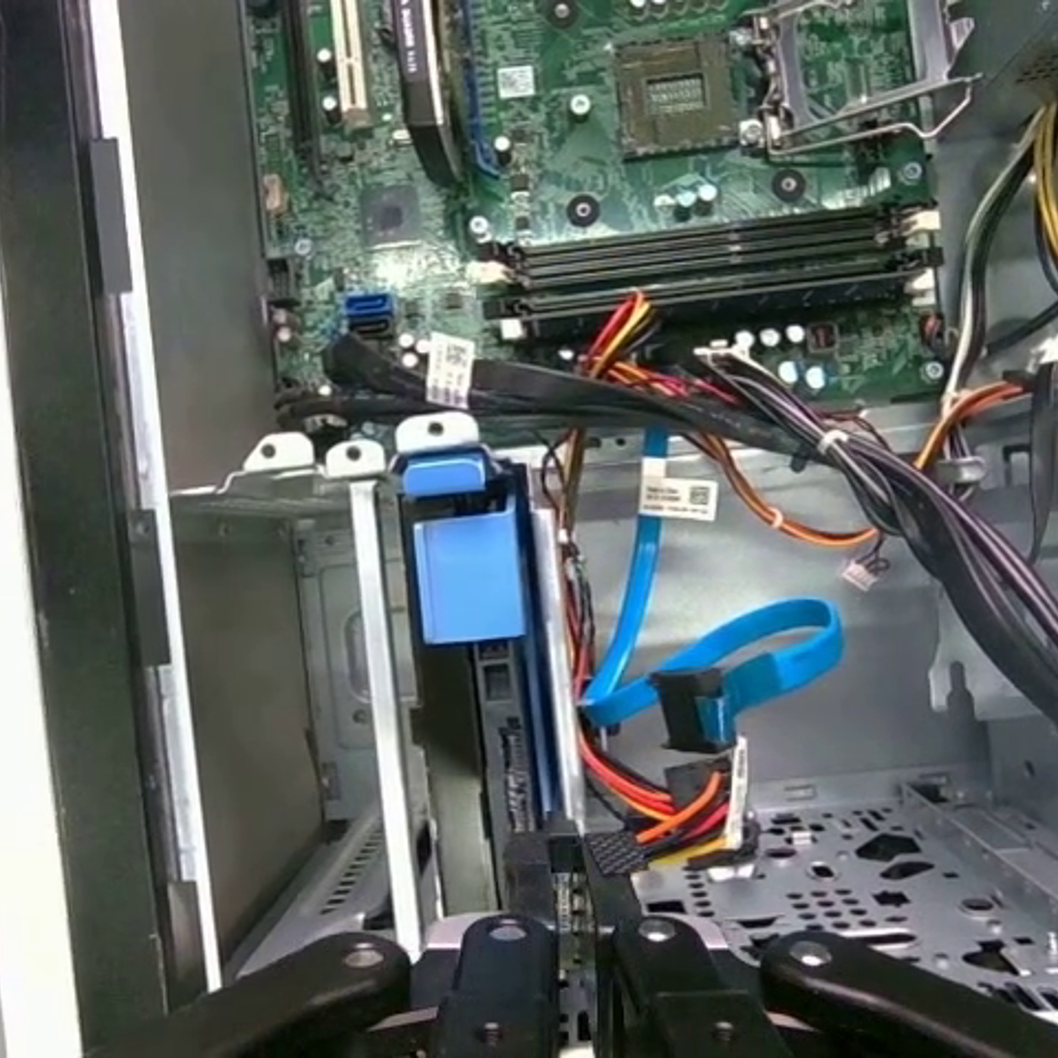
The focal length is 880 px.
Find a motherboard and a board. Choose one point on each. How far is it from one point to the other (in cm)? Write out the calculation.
Motherboard: at (488, 170), depth ≈ 31.2 cm
Board: at (543, 67), depth ≈ 32.2 cm
Offset in the image plane ≈ 4.8 cm
Depth offset = 32.2 - 31.2 = 1.0 cm
Total distance = sqrt(offset in the image plane^2 + depth offset^2) = sqrt(4.8^2 + 1.0^2) = 4.9 cm
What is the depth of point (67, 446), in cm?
17.1
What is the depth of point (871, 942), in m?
0.225
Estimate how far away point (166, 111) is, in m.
0.236
